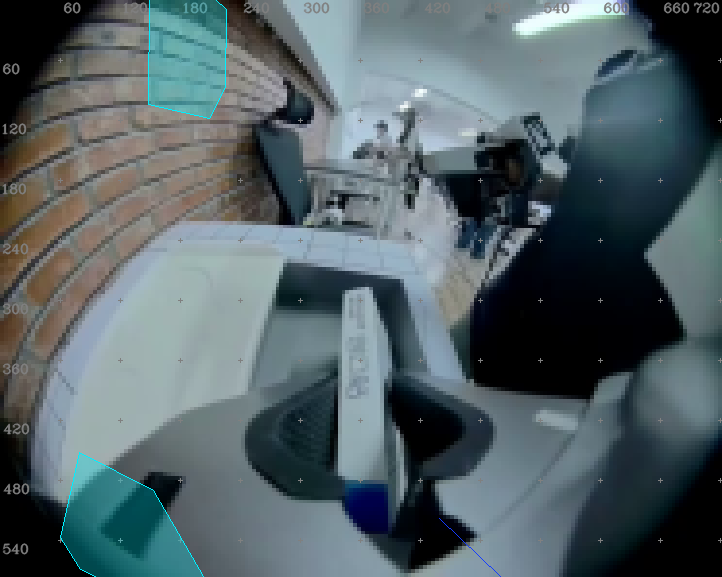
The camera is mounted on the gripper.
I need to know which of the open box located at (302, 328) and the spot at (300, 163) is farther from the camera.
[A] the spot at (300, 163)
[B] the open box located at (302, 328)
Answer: A
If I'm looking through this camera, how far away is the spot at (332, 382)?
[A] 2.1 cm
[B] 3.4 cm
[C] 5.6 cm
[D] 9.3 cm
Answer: D
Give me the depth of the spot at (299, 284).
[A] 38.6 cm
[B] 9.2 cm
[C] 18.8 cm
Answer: C
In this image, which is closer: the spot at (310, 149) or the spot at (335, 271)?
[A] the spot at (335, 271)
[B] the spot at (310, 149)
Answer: A
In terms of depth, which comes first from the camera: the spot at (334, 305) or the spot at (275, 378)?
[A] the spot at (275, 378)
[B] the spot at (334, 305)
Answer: A
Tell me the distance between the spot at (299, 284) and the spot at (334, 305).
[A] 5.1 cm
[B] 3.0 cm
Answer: A
